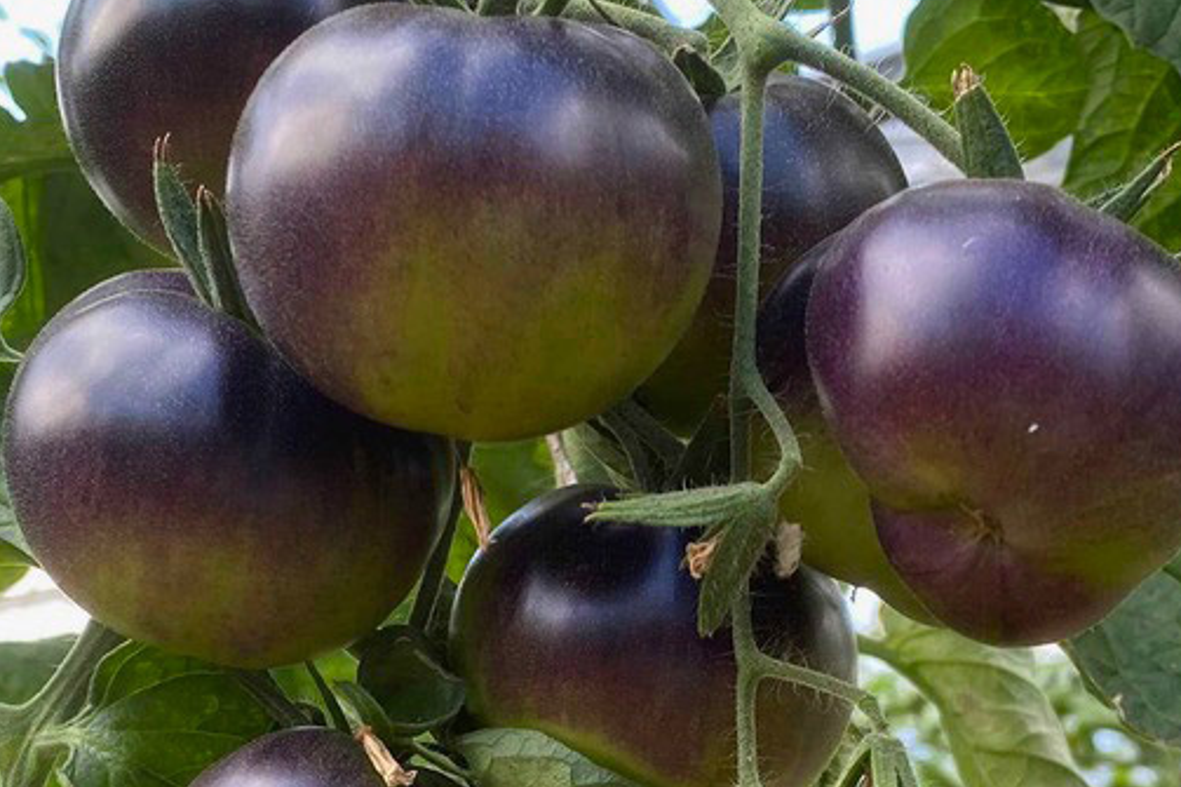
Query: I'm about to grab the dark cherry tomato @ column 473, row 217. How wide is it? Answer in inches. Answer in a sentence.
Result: The real width of the dark cherry tomato @ column 473, row 217 is roughly 1.9 inches.
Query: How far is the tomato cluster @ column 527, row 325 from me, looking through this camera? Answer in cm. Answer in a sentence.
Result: The estimated depth of the tomato cluster @ column 527, row 325 from the camera is 33.6 centimetres.
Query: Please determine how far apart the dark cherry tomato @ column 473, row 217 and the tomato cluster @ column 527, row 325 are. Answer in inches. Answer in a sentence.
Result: As the crow flies, the dark cherry tomato @ column 473, row 217 to the tomato cluster @ column 527, row 325 is 0.5 inches.
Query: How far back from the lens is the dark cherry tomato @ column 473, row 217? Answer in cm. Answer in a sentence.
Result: The dark cherry tomato @ column 473, row 217 lies at roughly 33.1 centimetres from the camera.
